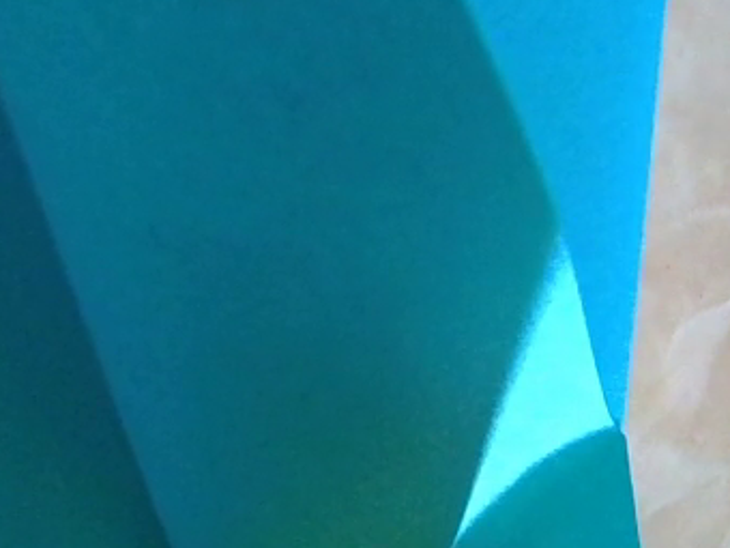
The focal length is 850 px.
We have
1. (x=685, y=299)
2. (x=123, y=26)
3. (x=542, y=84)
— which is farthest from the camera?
(x=685, y=299)

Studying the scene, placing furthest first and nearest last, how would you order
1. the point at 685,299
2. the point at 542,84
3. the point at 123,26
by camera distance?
the point at 685,299 → the point at 542,84 → the point at 123,26

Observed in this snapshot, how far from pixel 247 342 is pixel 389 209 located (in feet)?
0.06

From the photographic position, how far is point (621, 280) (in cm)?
9.4

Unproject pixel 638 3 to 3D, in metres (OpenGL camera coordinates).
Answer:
(0.028, 0.027, -0.085)

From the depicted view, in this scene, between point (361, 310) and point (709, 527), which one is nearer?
point (361, 310)

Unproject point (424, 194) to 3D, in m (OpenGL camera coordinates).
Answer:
(0.005, 0.007, -0.075)

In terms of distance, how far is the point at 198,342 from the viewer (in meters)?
0.07

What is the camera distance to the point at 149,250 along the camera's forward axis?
6.2 cm

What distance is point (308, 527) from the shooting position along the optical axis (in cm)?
7.6

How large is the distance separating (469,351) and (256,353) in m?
0.02

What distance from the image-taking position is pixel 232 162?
6.4cm

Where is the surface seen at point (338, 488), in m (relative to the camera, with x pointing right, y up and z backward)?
(-0.002, -0.020, -0.077)

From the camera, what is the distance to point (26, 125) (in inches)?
2.19

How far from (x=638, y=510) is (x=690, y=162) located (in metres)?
0.05

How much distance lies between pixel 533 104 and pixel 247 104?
0.03 m

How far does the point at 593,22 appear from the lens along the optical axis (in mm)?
82

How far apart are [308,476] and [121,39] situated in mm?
39

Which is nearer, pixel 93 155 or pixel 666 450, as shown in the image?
pixel 93 155

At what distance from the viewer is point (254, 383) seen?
0.07 m

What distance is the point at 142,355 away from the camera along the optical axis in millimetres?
63

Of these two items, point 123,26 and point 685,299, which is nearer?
point 123,26
